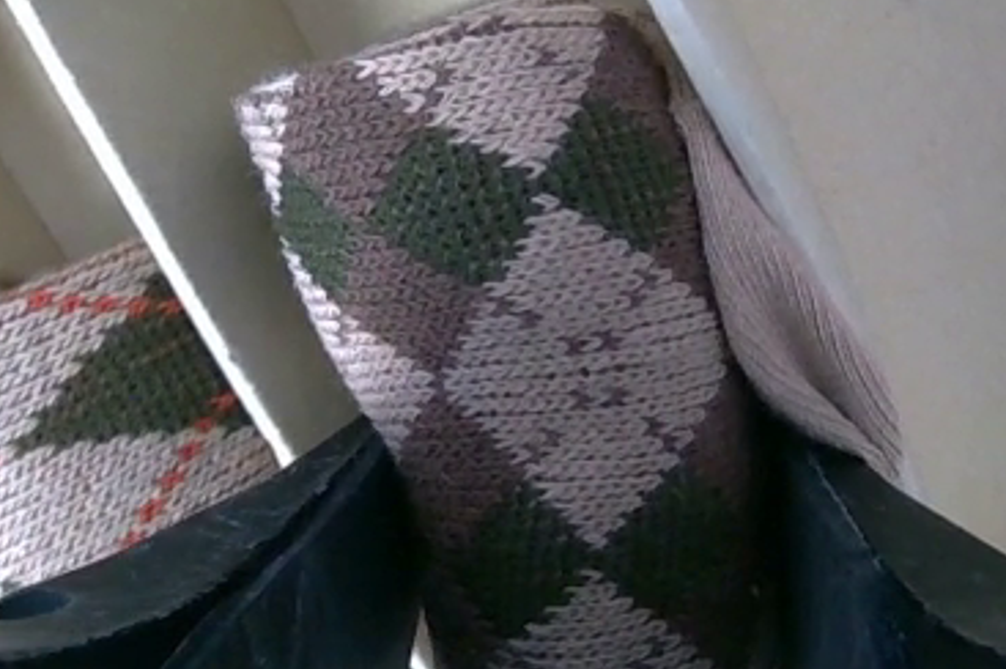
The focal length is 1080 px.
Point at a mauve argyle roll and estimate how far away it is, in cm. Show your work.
Location: (481, 176)
Endpoints: (400, 465), (728, 356)
Size in the image = √((728 - 400)² + (465 - 356)²) = 346 px
Real size ≈ 3.6 cm
Distance = focal length · real size / size in the image = 1080 · 3.6 / 346 = 11.2 cm
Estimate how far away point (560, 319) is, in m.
0.108
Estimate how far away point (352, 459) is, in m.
0.113
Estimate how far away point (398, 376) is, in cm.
11.1
